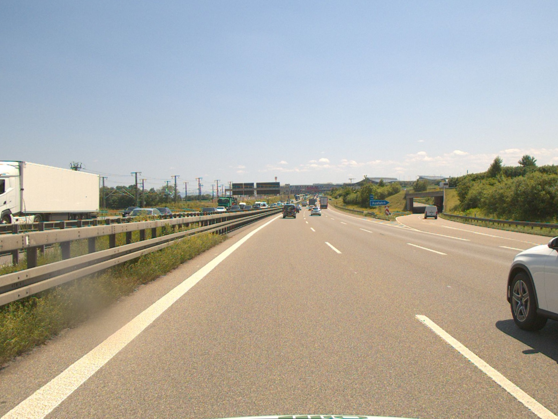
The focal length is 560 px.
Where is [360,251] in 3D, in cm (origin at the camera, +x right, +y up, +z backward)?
(299, -147, -2056)

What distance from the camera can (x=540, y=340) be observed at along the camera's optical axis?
6635 millimetres

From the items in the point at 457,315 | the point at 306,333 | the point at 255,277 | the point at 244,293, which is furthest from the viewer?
the point at 255,277

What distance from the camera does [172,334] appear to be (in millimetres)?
6842

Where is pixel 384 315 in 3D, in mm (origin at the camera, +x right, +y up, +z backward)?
(1537, -1468, -8189)

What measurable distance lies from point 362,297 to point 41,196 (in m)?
31.4

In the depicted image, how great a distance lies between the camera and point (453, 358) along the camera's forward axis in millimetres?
5881

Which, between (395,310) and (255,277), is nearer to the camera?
(395,310)

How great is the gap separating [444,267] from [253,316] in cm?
856

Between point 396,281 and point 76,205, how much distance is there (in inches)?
1385

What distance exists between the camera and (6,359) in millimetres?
5290

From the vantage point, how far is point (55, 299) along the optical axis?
23.7 feet

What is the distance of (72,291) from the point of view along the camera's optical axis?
7404 mm

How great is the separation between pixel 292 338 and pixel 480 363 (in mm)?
2163

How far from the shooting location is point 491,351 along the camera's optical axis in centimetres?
616

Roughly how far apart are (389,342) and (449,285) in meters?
5.41

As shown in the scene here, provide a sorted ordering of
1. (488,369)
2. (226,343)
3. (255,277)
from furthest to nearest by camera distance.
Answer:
(255,277) > (226,343) > (488,369)

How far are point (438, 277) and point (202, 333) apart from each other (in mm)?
7479

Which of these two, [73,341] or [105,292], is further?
[105,292]

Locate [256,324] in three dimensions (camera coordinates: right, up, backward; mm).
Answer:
(-300, -1451, -7460)

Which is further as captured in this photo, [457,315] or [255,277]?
[255,277]

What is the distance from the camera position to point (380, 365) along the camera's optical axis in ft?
18.2

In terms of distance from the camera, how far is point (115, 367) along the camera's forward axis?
5457mm
